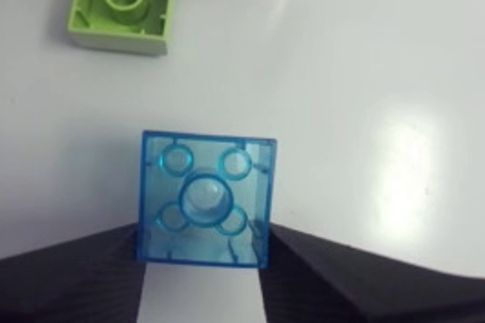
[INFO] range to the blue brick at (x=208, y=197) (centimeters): 9.5
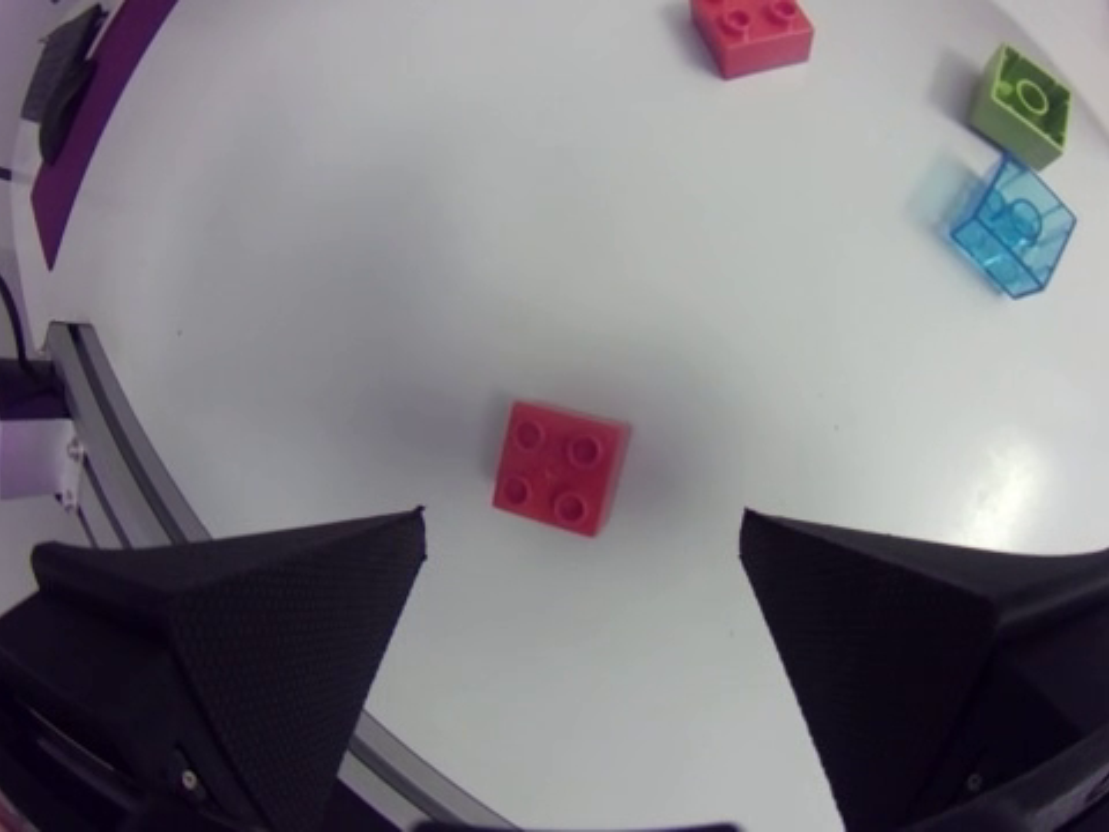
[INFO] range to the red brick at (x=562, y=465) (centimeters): 14.1
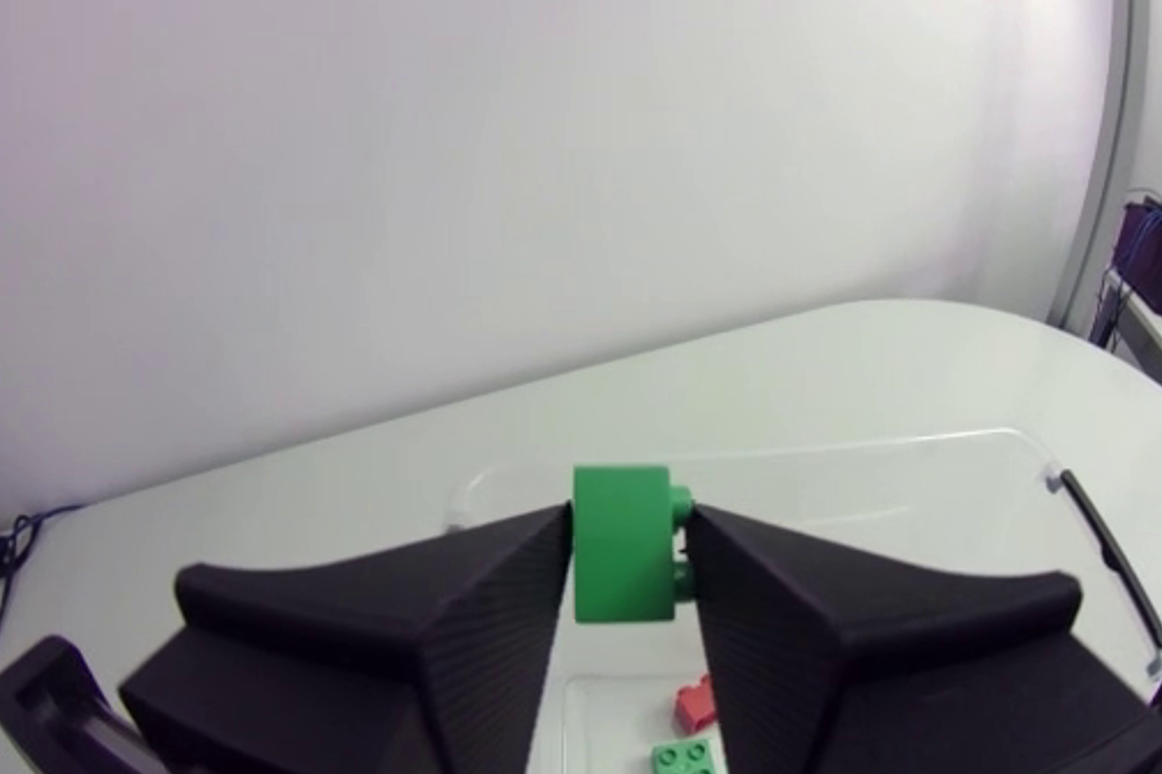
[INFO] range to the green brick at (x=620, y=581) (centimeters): 9.5
